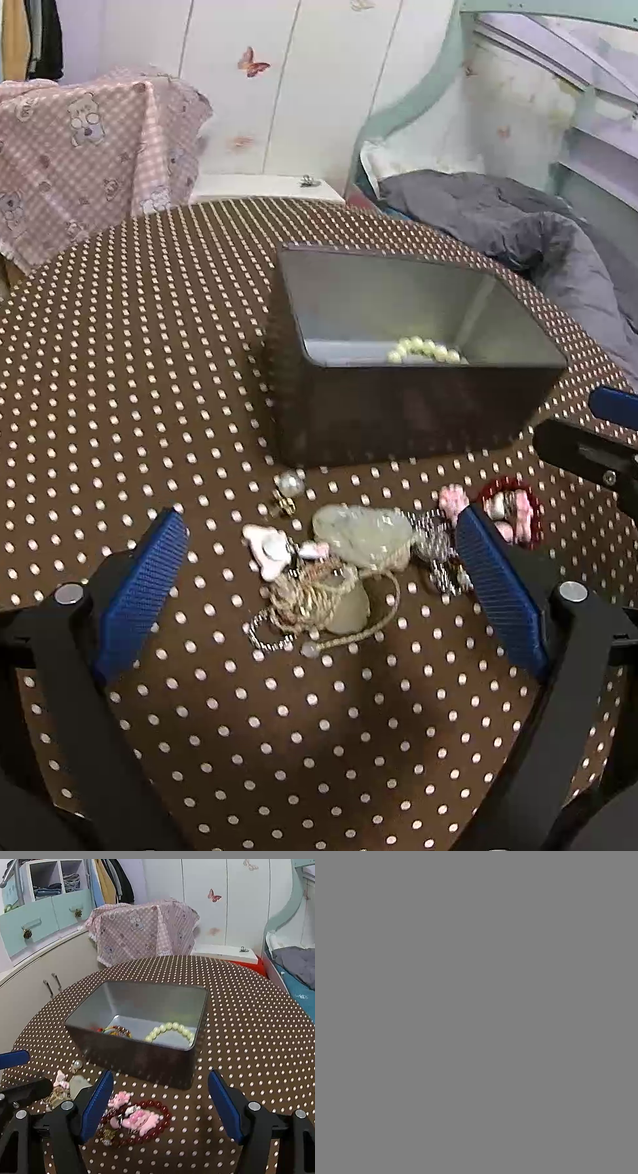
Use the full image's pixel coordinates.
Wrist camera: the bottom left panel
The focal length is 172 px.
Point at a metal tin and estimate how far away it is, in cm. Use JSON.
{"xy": [138, 1053], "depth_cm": 15.1}
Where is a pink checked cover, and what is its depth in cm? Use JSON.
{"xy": [144, 928], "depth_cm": 86.3}
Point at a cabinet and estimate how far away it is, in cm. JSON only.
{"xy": [22, 986], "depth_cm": 56.5}
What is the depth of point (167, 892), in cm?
120.0
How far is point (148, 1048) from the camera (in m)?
0.14
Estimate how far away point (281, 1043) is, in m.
0.20
